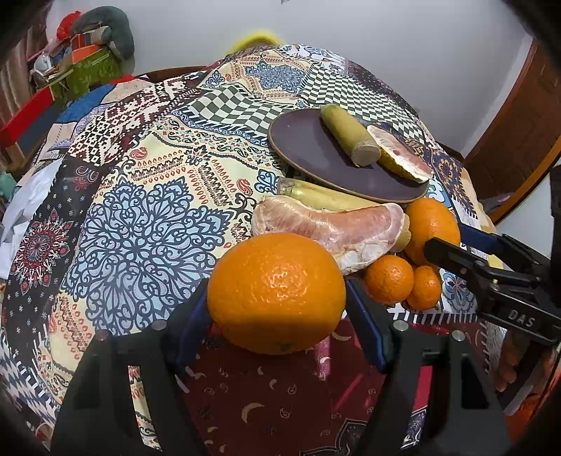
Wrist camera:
dist pixel (202, 334) to pixel (290, 58)? [mm] Answer: My estimate is 540 millimetres.
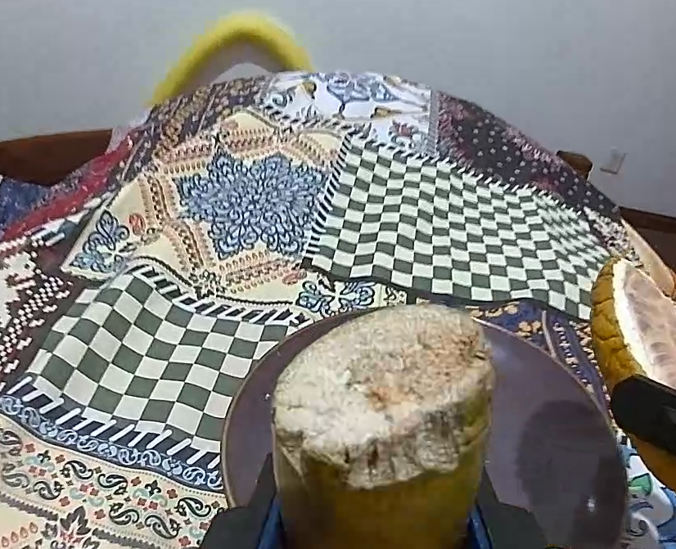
dist pixel (15, 348) to pixel (604, 89)? [mm] Answer: My estimate is 1669 millimetres.
